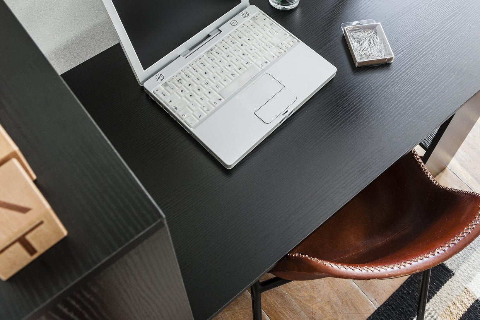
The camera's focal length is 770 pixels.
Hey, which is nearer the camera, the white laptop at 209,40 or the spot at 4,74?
The spot at 4,74.
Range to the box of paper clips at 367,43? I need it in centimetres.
Approx. 144.2 cm.
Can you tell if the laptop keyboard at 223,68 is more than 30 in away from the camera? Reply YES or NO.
YES.
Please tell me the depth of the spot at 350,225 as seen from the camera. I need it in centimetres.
Approx. 147.7 cm.
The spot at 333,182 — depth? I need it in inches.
Approx. 50.6 in.
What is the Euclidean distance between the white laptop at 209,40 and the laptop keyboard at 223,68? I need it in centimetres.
Approx. 6.9 cm.
